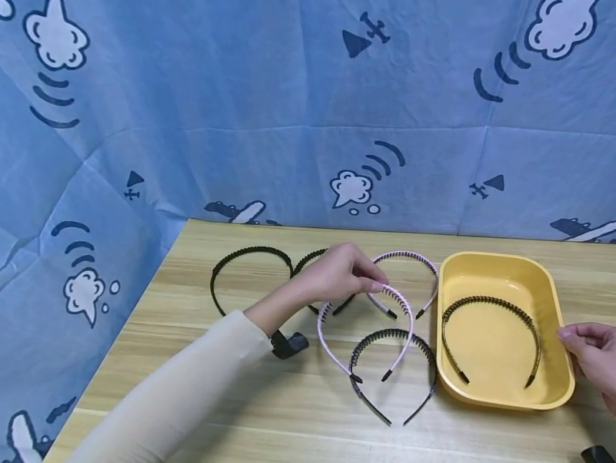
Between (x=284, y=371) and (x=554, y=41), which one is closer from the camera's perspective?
(x=554, y=41)

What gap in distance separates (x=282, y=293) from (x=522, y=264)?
0.367 meters

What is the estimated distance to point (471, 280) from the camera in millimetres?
545

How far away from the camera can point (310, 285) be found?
42.4cm

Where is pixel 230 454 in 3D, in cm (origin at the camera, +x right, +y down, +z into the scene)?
(-9.5, 31.1, 47.0)

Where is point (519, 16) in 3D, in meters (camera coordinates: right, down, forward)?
(0.234, -0.264, 0.386)

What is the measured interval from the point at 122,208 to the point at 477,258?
0.585 m

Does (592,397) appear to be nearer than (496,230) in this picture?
Yes

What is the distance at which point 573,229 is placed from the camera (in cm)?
57.6

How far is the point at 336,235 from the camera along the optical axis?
2.365 feet

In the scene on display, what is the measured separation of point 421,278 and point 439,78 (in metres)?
0.338

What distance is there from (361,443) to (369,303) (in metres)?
0.217

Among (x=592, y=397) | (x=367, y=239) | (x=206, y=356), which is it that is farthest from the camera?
(x=367, y=239)

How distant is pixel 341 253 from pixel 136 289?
400mm

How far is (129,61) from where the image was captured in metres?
0.543

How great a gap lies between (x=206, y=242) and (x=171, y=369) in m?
0.389

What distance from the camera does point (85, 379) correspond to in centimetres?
58.1

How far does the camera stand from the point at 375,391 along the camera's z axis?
48.9cm

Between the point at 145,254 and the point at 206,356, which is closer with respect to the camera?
the point at 206,356

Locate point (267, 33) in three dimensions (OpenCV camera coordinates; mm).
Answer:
(-46, -265, 469)

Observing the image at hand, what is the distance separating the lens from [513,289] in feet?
1.724

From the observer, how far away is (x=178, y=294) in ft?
2.159

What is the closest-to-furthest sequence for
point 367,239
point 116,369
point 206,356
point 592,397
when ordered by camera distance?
point 206,356, point 592,397, point 116,369, point 367,239
